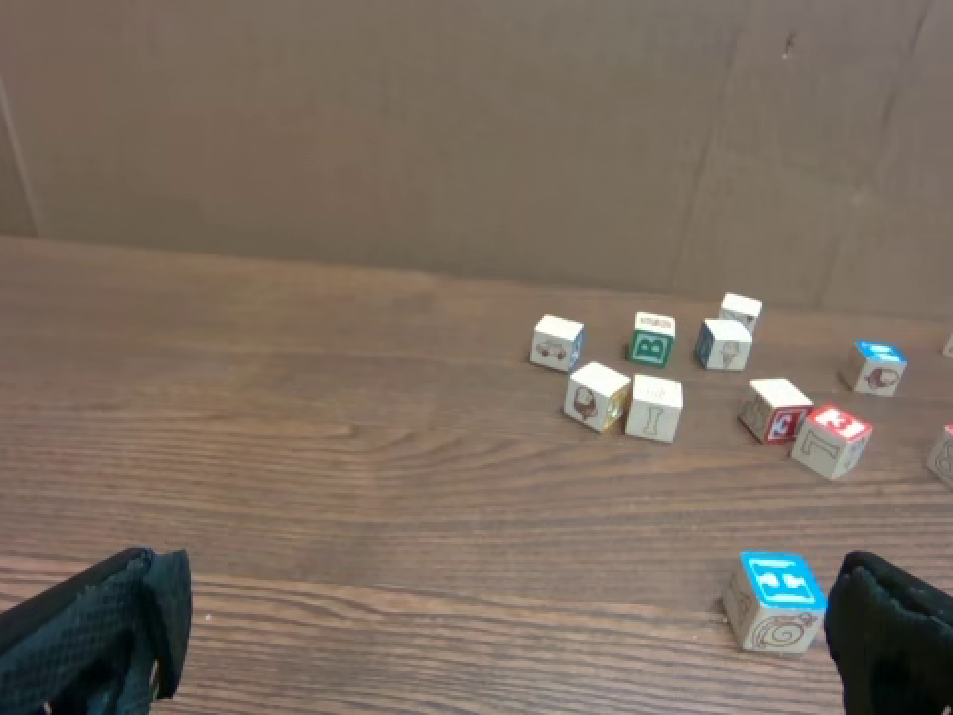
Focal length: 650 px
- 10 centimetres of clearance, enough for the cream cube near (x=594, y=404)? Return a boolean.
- true
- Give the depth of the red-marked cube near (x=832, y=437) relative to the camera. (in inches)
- The camera is 15.4 inches from the red-marked cube near (x=832, y=437).
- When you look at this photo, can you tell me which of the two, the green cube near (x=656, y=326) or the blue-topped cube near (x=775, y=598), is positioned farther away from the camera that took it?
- It's the green cube.
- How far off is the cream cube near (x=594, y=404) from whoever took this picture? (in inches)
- 16.4 inches or so.
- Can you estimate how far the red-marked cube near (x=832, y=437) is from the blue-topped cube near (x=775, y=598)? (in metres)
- That's roughly 0.153 metres.
